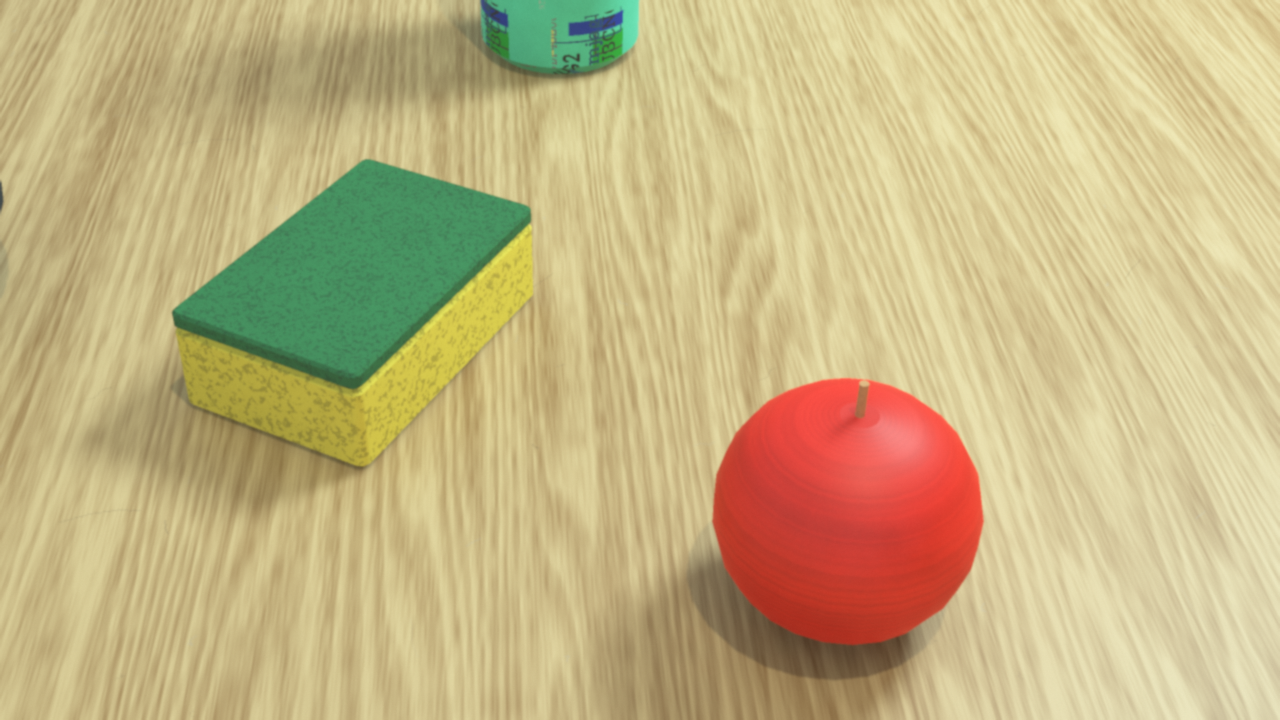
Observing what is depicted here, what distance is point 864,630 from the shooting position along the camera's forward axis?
0.391 m

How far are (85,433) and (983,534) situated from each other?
10.73 inches

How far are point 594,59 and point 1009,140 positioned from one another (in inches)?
6.95

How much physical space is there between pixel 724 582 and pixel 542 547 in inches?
2.08

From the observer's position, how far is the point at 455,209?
0.515 m

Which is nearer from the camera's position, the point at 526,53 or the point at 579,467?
the point at 579,467

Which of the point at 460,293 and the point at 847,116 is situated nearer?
the point at 460,293

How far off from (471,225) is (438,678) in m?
0.163

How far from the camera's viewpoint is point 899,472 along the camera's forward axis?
0.381 m

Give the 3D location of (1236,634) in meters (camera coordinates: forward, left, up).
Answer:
(0.424, -0.162, -0.075)

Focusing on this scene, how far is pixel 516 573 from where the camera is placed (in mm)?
436

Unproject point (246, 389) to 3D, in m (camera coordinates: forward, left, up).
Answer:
(0.470, 0.119, -0.009)

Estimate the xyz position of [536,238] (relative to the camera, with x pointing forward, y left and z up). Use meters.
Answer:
(0.569, 0.038, 0.044)

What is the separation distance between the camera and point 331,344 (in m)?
0.456

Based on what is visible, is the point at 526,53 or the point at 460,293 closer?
the point at 460,293

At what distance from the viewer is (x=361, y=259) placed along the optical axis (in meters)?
0.491

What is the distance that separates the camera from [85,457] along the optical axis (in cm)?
47.0

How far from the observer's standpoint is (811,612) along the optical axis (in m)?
0.388

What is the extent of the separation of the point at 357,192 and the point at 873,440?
219 mm

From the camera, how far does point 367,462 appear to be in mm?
467

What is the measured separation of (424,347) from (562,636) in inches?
4.25
